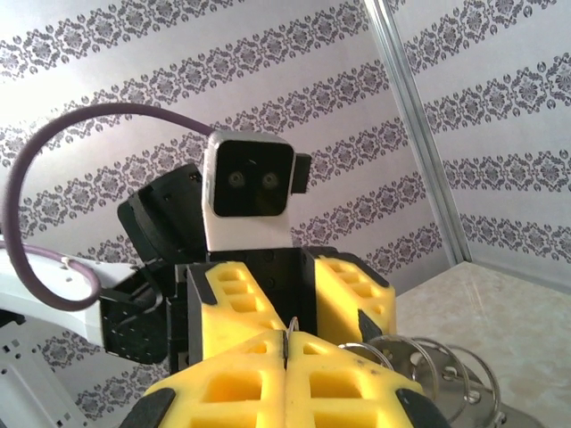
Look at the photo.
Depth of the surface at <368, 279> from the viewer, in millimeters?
163 millimeters
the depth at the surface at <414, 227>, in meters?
0.846 meters
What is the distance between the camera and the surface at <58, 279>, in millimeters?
302 millimeters
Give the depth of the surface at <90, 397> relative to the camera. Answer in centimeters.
72.5 centimeters
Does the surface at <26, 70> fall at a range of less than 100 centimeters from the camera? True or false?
true
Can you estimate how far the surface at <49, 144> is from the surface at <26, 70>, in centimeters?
13.6 centimeters
